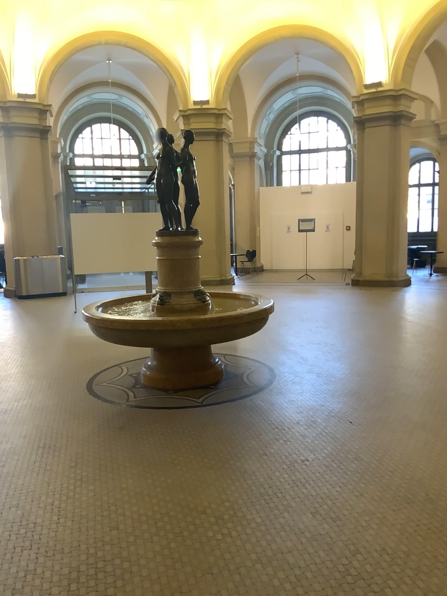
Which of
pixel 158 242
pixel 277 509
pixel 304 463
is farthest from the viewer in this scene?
pixel 158 242

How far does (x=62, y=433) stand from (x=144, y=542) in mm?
1581

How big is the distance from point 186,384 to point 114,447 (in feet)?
4.39

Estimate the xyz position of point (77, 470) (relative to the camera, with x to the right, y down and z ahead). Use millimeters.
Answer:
(-944, 1159, 3199)

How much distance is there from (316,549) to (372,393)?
90.0 inches

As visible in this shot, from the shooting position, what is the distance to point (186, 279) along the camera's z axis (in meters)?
4.96

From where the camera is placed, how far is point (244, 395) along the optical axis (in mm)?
4559

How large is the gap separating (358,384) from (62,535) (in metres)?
3.05

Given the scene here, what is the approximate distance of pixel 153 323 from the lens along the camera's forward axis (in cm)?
443

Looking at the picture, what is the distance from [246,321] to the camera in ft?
15.2

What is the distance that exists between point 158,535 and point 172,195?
128 inches

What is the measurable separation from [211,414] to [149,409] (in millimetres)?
558

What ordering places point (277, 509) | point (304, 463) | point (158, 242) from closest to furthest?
point (277, 509)
point (304, 463)
point (158, 242)

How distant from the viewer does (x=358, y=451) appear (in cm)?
336

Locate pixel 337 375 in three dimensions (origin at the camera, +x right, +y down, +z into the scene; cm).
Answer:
(116, 84, 498)

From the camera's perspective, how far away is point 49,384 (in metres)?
4.98

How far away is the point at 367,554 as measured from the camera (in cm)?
233

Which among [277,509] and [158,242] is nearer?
[277,509]

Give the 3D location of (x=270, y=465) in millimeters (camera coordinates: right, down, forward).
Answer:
(309, 1133, 3211)

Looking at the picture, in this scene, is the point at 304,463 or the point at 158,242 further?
the point at 158,242

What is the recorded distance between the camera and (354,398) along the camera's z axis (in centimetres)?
436

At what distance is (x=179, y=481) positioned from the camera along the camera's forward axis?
3.03 metres
